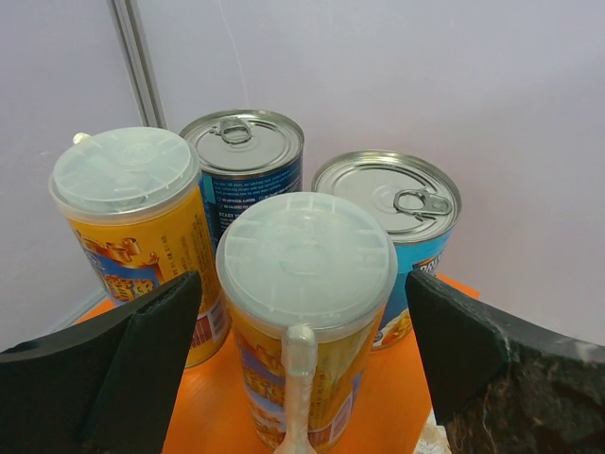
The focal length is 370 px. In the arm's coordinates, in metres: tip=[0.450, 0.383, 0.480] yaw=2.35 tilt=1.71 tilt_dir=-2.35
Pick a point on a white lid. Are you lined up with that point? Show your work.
White lid: pixel (305, 259)
Spot straight below the gripper: (304, 277)
Gap right in the image ≈ -0.001 m
Gap up in the image ≈ -0.012 m, after correcting for the viewing angle (in raw pixels, the point is above the landing spot)
Image right, in the arm's axes = (cos(yaw), sin(yaw)) = (cos(2.35), sin(2.35)) = (-0.703, 0.711)
Image up, in the arm's axes = (-sin(yaw), cos(yaw)) = (-0.711, -0.703)
Move = gap right * image right + gap up * image up = -0.001 * (-0.703, 0.711) + (-0.012) * (-0.711, -0.703) = (0.009, 0.008) m
Target = tip + move = (0.450, 0.383) + (0.009, 0.008) = (0.459, 0.391) m
Distance to move = sqrt(0.009^2 + 0.008^2) = 0.012 m
Lined up (within 0.02 m)? 0.012 < 0.02, so yes
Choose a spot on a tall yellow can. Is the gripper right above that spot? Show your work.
Tall yellow can: pixel (125, 189)
Spot straight below the gripper: (304, 277)
Gap right in the image ≈ -0.075 m
Gap up in the image ≈ 0.025 m
Image right, in the arm's axes = (cos(yaw), sin(yaw)) = (cos(2.35), sin(2.35)) = (-0.703, 0.711)
Image up, in the arm's axes = (-sin(yaw), cos(yaw)) = (-0.711, -0.703)
Move = gap right * image right + gap up * image up = -0.075 * (-0.703, 0.711) + 0.025 * (-0.711, -0.703) = (0.035, -0.071) m
Target = tip + move = (0.450, 0.383) + (0.035, -0.071) = (0.485, 0.312) m
Distance to move = sqrt(0.035^2 + (-0.071)^2) = 0.079 m
Lined up (within 0.02 m)? 0.079 >= 0.02, so no
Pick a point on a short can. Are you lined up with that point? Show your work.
Short can: pixel (402, 189)
Spot straight below the gripper: (304, 277)
Gap right in the image ≈ 0.055 m
Gap up in the image ≈ 0.077 m
Image right, in the arm's axes = (cos(yaw), sin(yaw)) = (cos(2.35), sin(2.35)) = (-0.703, 0.711)
Image up, in the arm's axes = (-sin(yaw), cos(yaw)) = (-0.711, -0.703)
Move = gap right * image right + gap up * image up = 0.055 * (-0.703, 0.711) + 0.077 * (-0.711, -0.703) = (-0.093, -0.015) m
Target = tip + move = (0.450, 0.383) + (-0.093, -0.015) = (0.357, 0.368) m
Distance to move = sqrt((-0.093)^2 + (-0.015)^2) = 0.094 m
Lined up (within 0.02 m)? 0.094 >= 0.02, so no
